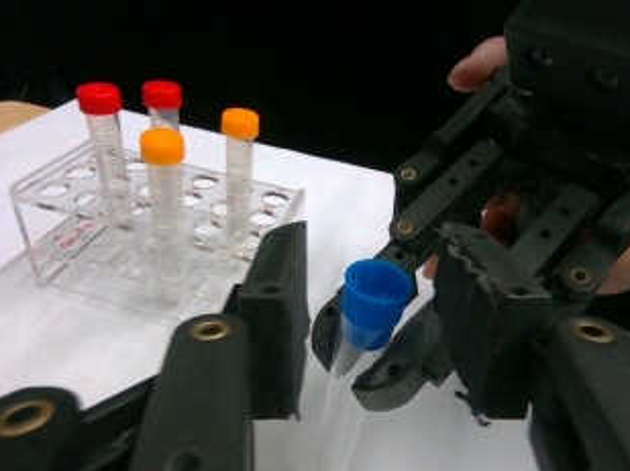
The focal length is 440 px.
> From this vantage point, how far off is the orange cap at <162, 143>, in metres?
0.22 metres
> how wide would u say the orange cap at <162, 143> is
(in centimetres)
2 centimetres
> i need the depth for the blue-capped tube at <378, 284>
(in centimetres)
11 centimetres
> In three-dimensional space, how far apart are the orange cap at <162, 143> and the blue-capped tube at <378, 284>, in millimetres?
154 millimetres
